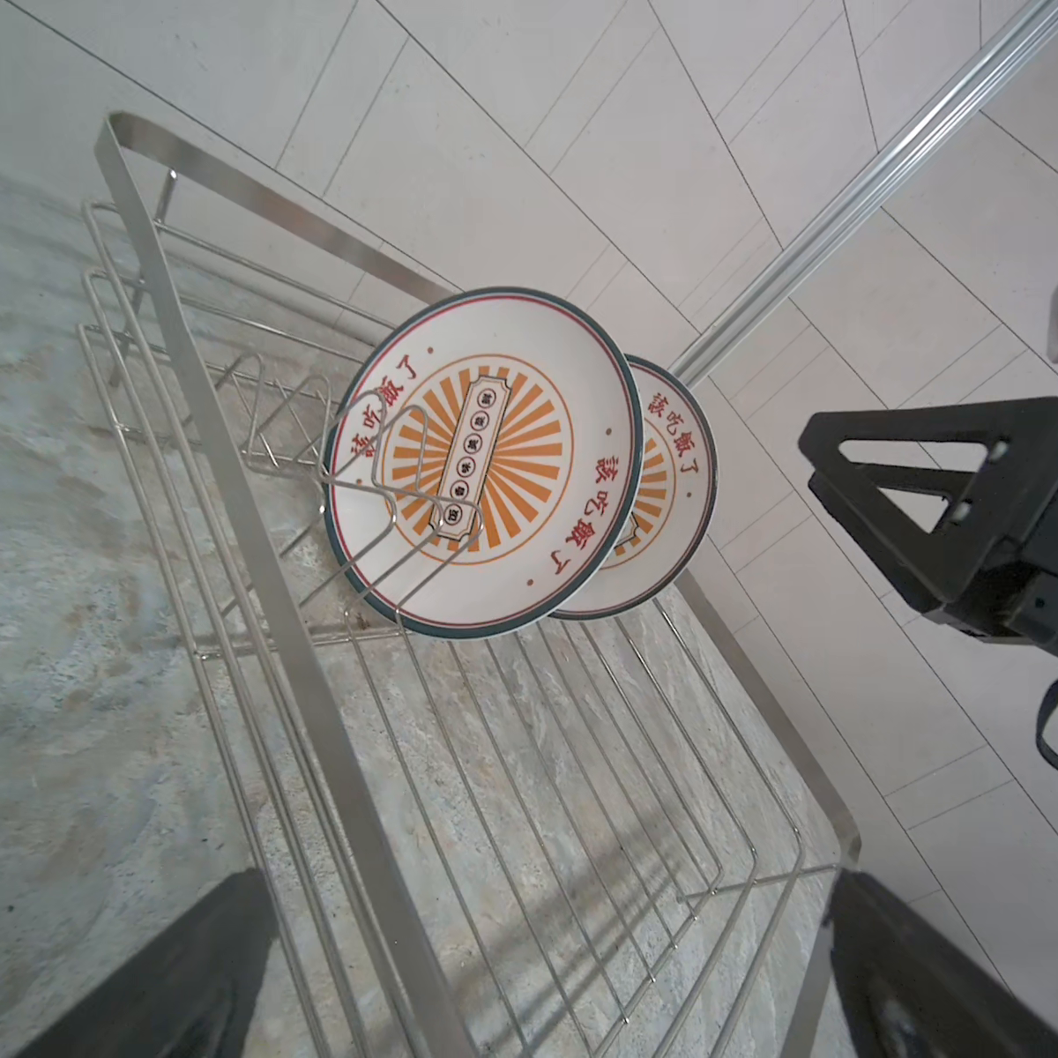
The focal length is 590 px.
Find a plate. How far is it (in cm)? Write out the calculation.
Location: (485, 443)
Edges: (484, 290), (484, 636)
Span in pixels = 636 − 290 = 346 px
Real span ≈ 17.8 cm
Distance from the camera = focal length × real span / span in pixels = 590 × 17.8 / 346 = 30.4 cm
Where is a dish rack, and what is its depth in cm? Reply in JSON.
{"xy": [544, 843], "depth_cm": 32.6}
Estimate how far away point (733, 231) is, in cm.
68.9
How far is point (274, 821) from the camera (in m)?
0.233
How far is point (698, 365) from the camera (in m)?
0.826
